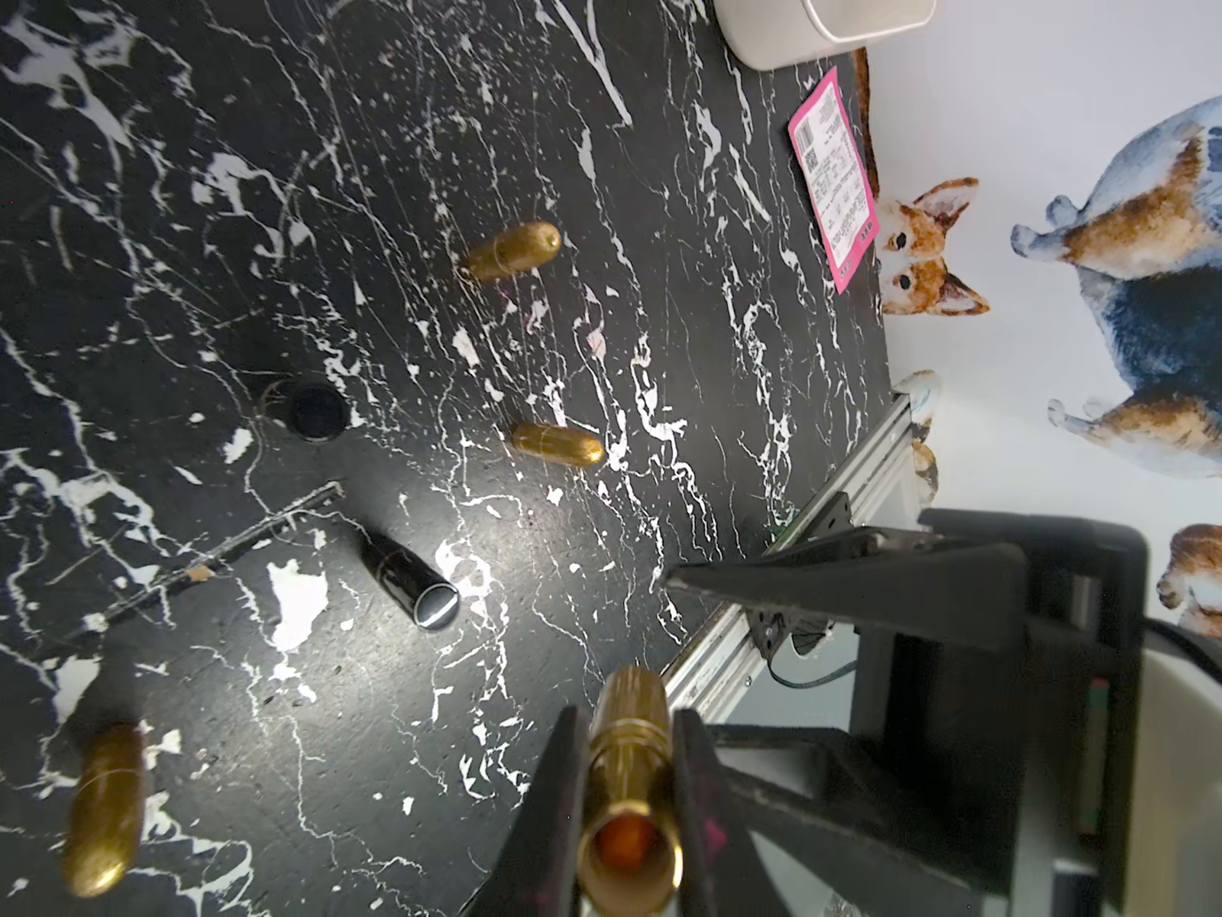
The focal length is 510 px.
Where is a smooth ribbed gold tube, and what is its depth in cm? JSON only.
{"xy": [108, 810], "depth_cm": 16.8}
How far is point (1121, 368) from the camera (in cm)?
52.7
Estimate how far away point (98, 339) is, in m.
0.191
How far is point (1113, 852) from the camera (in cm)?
10.5
